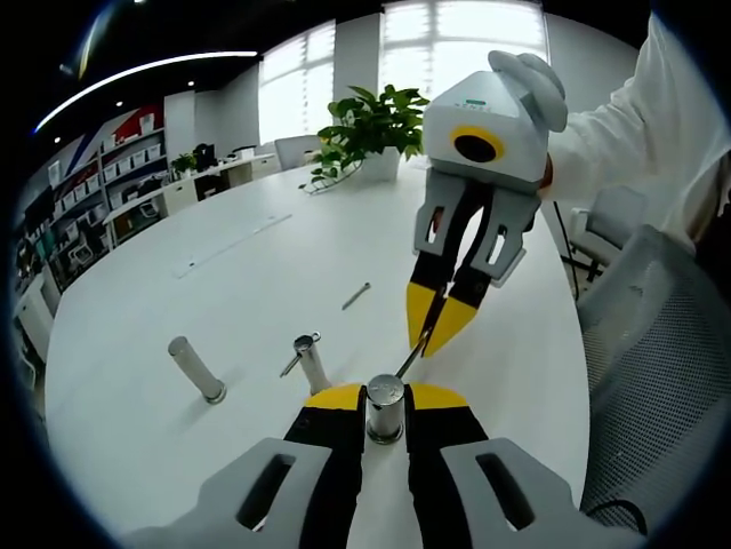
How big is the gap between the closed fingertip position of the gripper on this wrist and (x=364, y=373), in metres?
0.08

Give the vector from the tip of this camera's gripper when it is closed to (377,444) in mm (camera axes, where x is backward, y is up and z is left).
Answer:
(-26, -60, 6)

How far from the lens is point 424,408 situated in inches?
3.23

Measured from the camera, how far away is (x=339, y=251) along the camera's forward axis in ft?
1.22

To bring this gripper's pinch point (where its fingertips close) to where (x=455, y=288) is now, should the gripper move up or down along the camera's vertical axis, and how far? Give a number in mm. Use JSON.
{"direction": "up", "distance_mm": 51}

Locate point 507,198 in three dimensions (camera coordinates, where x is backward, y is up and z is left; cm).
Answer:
(-13.6, 5.1, -8.3)

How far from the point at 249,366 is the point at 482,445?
0.21 m

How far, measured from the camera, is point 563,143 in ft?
0.43

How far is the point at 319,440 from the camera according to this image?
2.40 inches

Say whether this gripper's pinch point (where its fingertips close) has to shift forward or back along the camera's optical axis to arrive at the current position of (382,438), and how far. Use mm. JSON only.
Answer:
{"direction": "forward", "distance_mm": 25}

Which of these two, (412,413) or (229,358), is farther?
(229,358)

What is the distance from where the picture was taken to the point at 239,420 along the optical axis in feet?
0.47

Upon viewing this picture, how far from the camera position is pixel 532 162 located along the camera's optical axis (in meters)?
0.10

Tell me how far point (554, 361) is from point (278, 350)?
0.917ft

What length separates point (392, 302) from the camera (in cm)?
27.3

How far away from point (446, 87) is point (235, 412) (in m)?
2.73

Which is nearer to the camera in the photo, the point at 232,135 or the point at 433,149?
the point at 433,149

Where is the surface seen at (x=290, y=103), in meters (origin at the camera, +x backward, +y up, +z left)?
(-2.795, 2.648, 1.382)

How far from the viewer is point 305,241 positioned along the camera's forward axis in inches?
15.73

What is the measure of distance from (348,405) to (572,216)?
2.14 m

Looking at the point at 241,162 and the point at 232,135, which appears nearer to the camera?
the point at 241,162

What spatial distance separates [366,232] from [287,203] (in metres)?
0.31

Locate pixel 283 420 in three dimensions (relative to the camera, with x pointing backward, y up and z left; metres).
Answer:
(-0.152, -0.110, 0.075)

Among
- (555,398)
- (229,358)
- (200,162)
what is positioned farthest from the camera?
(200,162)

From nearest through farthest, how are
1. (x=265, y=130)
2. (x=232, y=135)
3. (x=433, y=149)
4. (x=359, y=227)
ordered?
1. (x=433, y=149)
2. (x=359, y=227)
3. (x=265, y=130)
4. (x=232, y=135)

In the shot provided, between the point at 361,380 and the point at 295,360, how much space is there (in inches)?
2.88

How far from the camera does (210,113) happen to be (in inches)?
133.58
